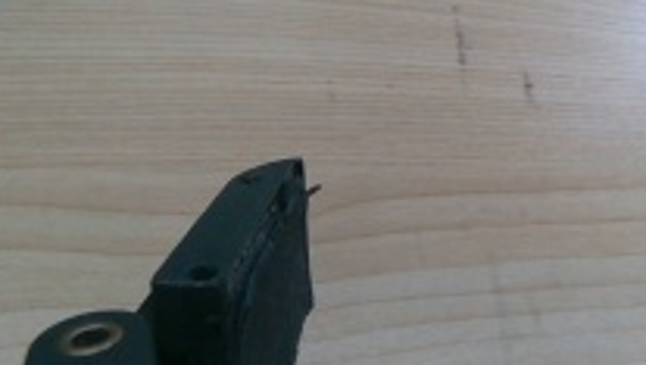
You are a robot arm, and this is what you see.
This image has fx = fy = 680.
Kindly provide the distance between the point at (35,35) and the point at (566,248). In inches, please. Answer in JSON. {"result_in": 6.7}
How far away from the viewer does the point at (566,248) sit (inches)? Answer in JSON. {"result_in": 6.9}
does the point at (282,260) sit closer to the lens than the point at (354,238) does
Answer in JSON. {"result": true}
